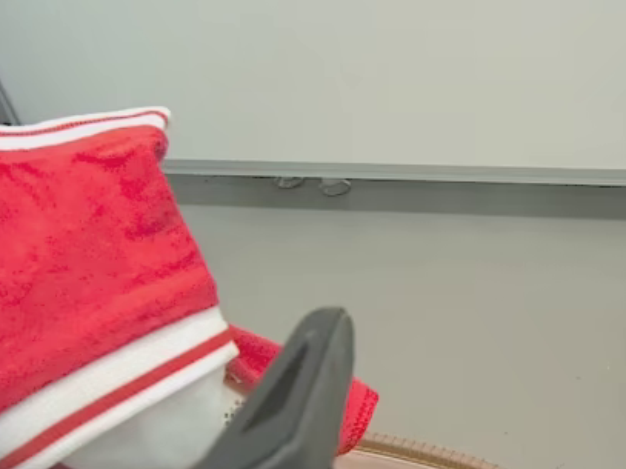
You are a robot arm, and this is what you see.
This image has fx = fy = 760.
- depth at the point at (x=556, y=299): 29.1in
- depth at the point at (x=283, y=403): 3.6in
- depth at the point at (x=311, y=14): 31.0in
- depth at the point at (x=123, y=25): 34.4in
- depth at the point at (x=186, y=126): 36.4in
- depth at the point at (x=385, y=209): 36.9in
